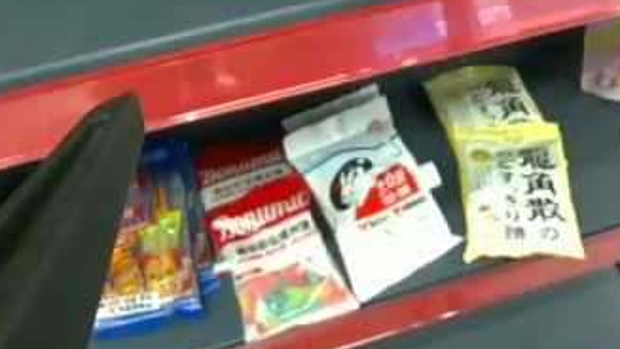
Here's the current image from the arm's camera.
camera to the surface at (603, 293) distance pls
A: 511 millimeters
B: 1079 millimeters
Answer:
B
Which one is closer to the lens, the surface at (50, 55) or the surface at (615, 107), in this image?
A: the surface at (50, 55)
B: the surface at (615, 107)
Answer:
A
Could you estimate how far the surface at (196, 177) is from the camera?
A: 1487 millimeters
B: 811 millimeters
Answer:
B
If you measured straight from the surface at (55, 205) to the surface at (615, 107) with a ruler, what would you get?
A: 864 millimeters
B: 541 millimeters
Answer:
A
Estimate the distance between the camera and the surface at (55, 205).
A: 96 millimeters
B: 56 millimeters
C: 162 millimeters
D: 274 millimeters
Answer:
A
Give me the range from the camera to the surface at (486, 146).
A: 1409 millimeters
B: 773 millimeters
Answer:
B
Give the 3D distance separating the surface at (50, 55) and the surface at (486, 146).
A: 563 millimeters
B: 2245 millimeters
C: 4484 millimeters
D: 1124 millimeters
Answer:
A
